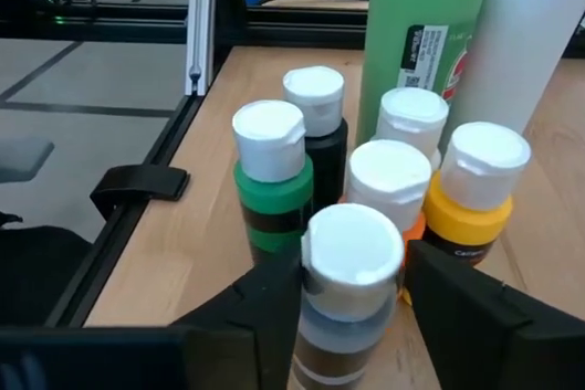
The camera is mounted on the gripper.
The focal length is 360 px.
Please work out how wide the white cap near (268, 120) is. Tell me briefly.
The white cap near (268, 120) measures 25 mm across.

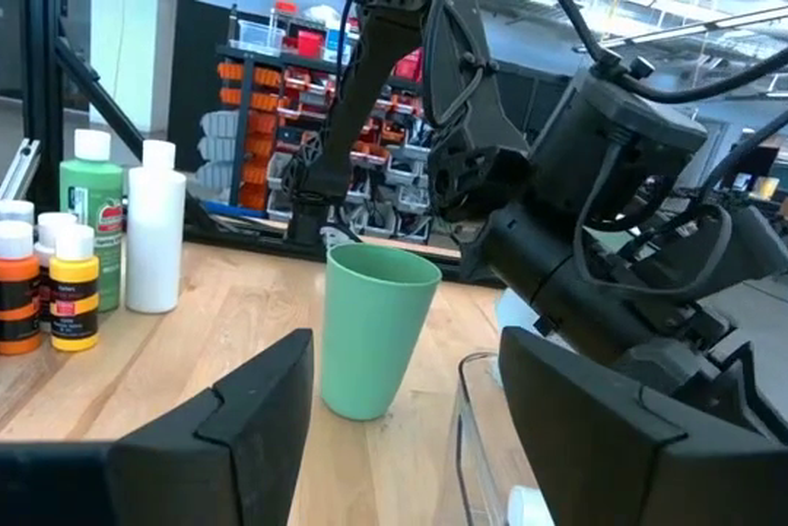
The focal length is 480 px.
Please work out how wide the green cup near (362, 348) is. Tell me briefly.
The green cup near (362, 348) measures 69 mm across.

